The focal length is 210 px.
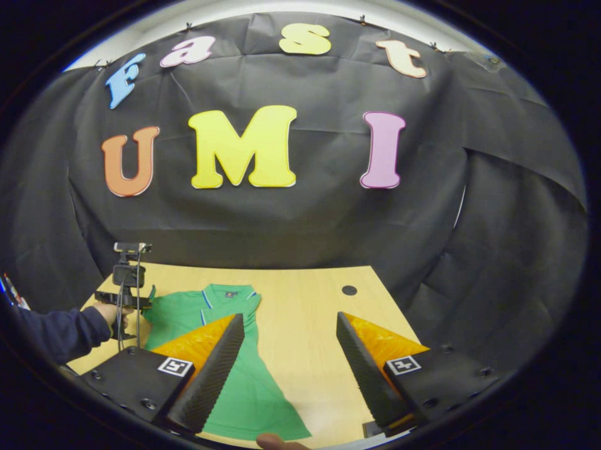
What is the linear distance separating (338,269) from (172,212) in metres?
0.70

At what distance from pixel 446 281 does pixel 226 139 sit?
1.12 meters

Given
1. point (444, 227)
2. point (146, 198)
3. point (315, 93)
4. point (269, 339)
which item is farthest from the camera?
point (444, 227)

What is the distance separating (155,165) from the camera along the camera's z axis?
54.5 cm

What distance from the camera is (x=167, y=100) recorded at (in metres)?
0.45

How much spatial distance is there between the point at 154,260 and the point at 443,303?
4.489ft

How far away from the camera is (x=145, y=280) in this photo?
1.938ft

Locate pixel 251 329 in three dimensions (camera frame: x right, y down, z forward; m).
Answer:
(-0.129, 0.323, 0.464)

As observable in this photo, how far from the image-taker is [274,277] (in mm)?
718

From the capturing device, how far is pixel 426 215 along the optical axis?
0.71m

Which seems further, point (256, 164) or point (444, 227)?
point (444, 227)

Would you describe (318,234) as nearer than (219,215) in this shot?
No

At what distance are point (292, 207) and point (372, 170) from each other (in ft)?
1.02

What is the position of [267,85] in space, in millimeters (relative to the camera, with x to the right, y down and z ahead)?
(-98, -528, 497)

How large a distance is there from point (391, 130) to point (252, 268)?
0.79 meters

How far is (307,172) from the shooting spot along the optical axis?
623 millimetres

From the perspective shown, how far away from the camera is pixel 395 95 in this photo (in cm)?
51.9

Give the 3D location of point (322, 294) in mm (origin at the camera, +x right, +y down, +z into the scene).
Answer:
(76, 267, 635)

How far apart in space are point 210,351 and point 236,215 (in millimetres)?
613

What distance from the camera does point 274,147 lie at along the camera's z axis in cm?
58.5

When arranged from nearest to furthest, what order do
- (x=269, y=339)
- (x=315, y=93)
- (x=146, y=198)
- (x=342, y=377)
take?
(x=342, y=377)
(x=269, y=339)
(x=315, y=93)
(x=146, y=198)

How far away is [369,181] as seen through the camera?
0.64 metres
